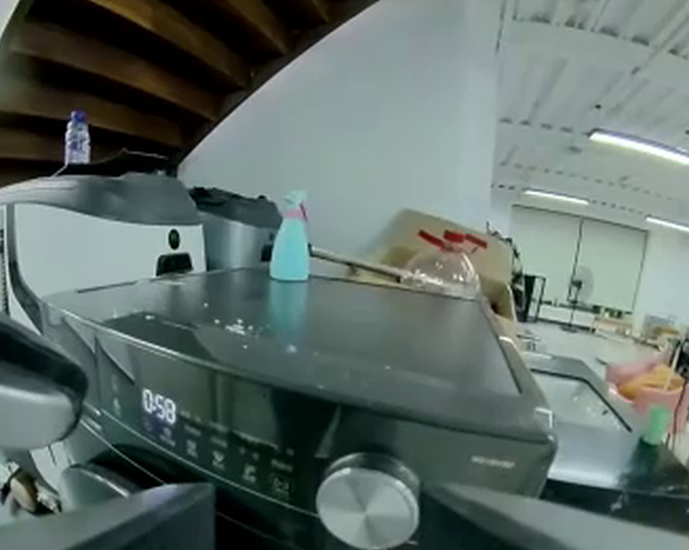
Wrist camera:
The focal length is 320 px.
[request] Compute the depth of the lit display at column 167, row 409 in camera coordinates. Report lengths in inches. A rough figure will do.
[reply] 9 inches
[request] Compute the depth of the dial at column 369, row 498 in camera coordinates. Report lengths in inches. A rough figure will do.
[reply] 6 inches
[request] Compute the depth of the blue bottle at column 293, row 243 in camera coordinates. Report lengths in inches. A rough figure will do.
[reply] 26 inches
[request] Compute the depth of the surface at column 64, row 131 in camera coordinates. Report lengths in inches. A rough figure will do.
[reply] 49 inches
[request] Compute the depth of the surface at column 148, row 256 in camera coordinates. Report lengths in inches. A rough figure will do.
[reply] 27 inches
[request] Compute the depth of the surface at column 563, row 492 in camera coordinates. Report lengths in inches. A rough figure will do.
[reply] 19 inches
